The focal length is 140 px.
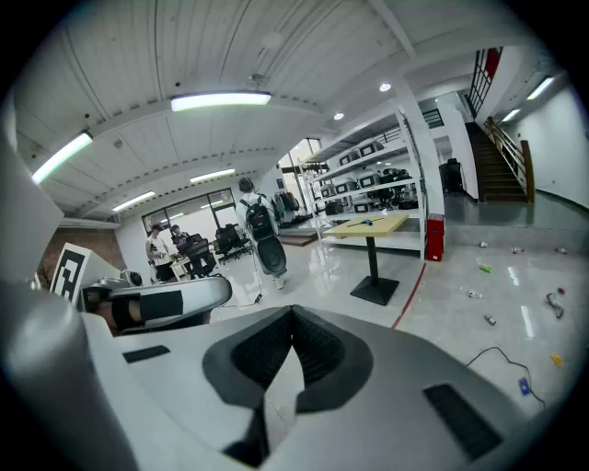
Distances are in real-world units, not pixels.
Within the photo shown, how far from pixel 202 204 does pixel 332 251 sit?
15.699ft

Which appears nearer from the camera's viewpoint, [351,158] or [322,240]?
[351,158]

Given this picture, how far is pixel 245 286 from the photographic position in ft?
7.80

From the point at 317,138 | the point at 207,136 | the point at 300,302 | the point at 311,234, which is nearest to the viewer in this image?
the point at 300,302

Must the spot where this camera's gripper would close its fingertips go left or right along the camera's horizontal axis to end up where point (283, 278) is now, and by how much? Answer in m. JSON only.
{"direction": "left", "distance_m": 0.169}

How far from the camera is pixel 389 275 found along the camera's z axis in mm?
1428

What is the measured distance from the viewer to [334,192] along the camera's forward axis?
8.195ft

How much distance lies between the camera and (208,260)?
8.815 ft

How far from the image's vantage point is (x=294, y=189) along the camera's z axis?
666.4cm

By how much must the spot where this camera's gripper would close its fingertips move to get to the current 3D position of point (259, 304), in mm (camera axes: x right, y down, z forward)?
(-468, 831, 1641)

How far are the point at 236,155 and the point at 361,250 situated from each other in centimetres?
375.6

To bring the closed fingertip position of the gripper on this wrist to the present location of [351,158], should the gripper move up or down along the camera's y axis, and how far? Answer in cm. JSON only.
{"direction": "up", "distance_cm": 129.2}

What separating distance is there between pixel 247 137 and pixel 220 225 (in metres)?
3.40

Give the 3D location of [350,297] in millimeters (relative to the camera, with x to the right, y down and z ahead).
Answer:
(592, 619, 1360)

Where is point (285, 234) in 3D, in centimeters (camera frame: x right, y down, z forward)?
(-32.3, -19.3, 516.7)

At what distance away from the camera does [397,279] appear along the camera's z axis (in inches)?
52.01

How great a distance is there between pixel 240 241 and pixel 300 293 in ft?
11.52

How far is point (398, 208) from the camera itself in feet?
5.67

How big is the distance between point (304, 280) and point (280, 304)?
1.818 feet

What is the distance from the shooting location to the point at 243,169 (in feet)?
14.99

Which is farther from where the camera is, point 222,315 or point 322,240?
point 322,240

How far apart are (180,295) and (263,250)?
175.1 centimetres

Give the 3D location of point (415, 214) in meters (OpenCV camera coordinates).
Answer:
(1.469, -0.298, 1.367)

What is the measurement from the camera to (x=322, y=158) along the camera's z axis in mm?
2653

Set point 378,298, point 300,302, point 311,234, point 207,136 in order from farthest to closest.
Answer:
point 311,234 → point 207,136 → point 300,302 → point 378,298

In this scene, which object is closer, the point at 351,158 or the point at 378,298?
the point at 378,298

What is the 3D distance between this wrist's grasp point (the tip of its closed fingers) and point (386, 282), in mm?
1625
